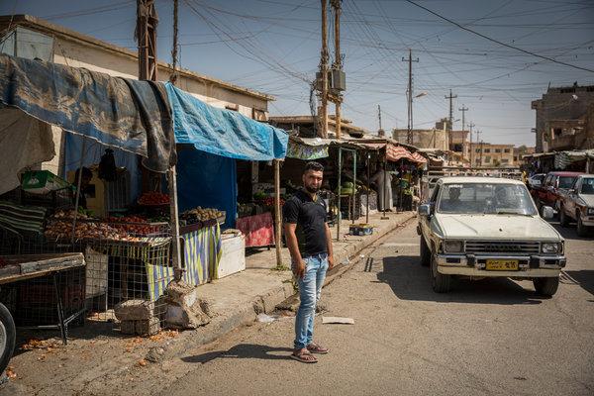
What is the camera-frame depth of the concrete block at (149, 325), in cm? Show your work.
Edges: (135, 330), (160, 324)
True size across the view ≈ 29.1 cm
Apparent size = sqrt((160 - 135)^2 + (330 - 324)^2) = 26 px
Focal length ≈ 480 px
Depth = focal length * true size / apparent size = 480 * 29.1 / 26 = 537.2 cm
